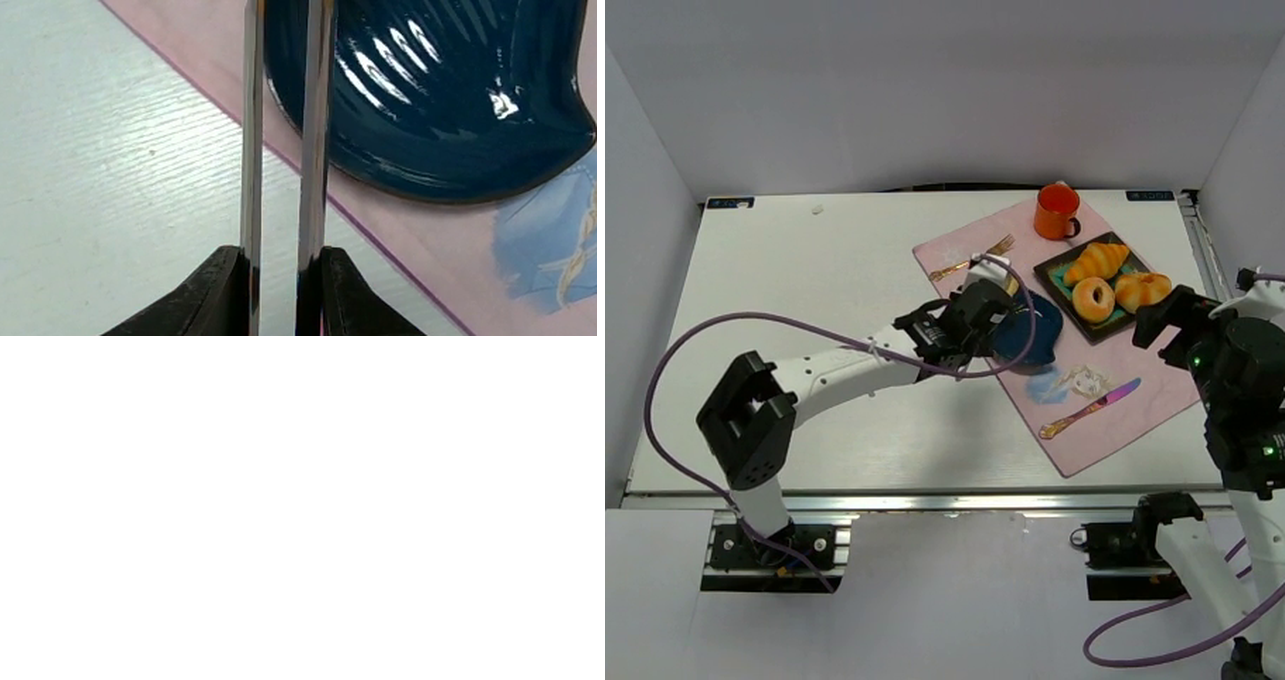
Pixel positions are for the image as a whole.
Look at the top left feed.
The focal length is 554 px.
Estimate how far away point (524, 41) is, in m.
0.252
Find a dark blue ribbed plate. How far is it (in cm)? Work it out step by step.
Location: (467, 38)
Opposite edges: (337, 28), (581, 28)
Size in the image = 581 − 337 = 244 px
Physical size ≈ 11.1 cm
Distance = focal length × physical size ÷ size in the image = 554 × 11.1 ÷ 244 = 25.2 cm
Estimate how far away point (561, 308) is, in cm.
27.6
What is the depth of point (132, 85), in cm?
27.7
